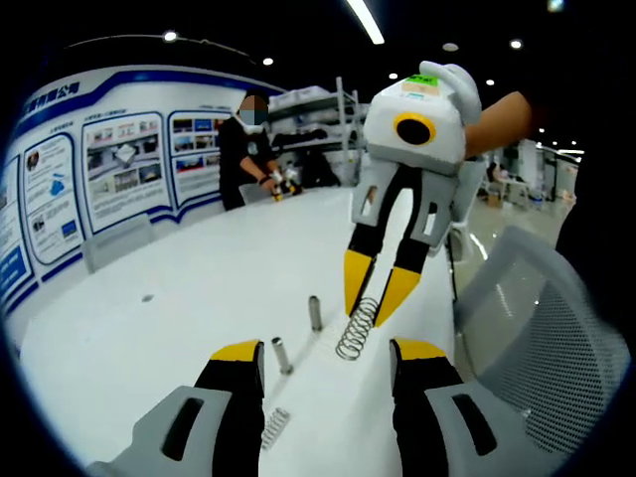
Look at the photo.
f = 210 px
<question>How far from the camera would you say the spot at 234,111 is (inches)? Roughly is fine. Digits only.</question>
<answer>89</answer>
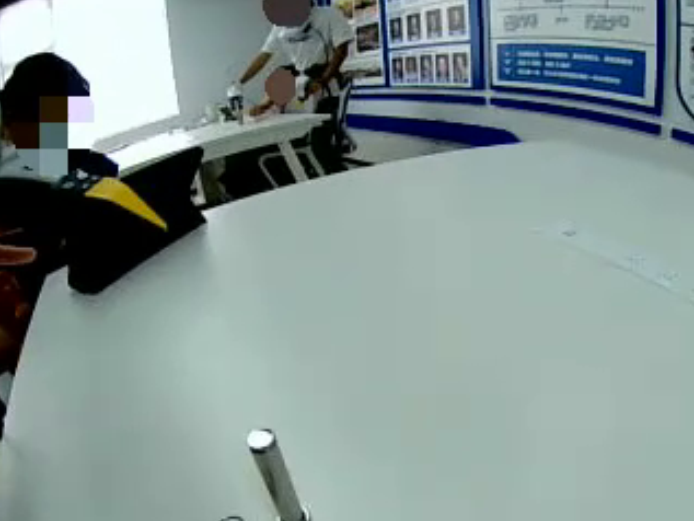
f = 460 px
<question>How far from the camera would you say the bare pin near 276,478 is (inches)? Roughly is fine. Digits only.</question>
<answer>7</answer>
